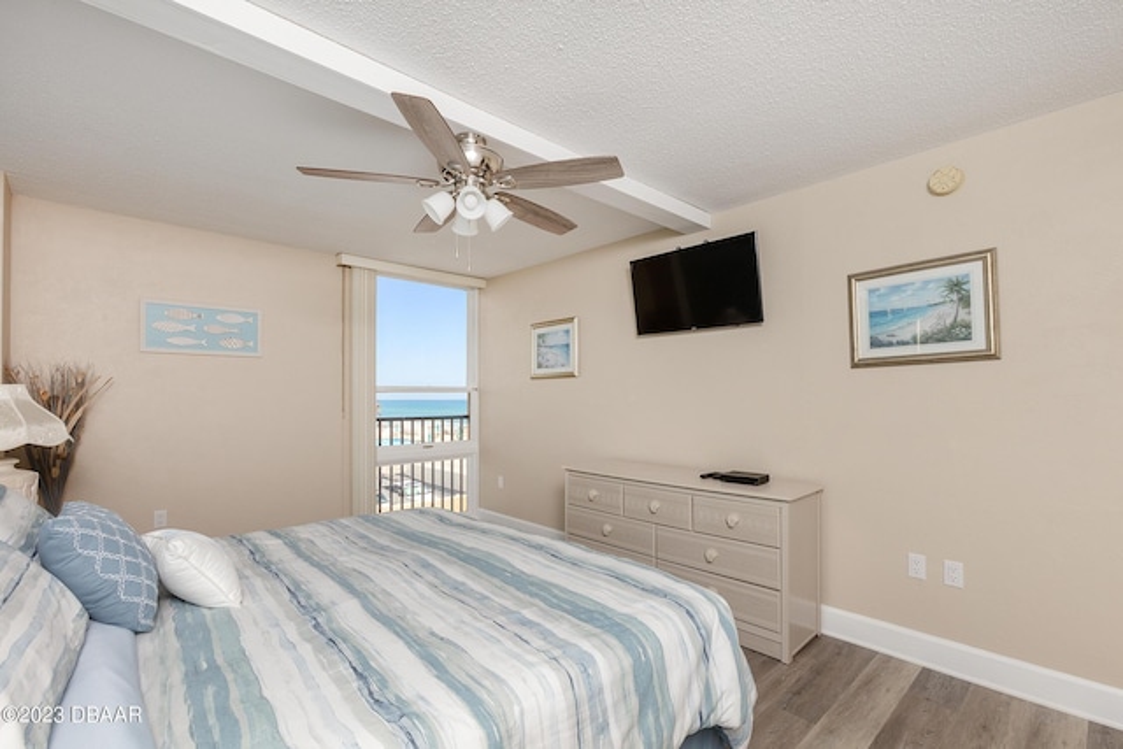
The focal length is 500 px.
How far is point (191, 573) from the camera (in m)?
1.527
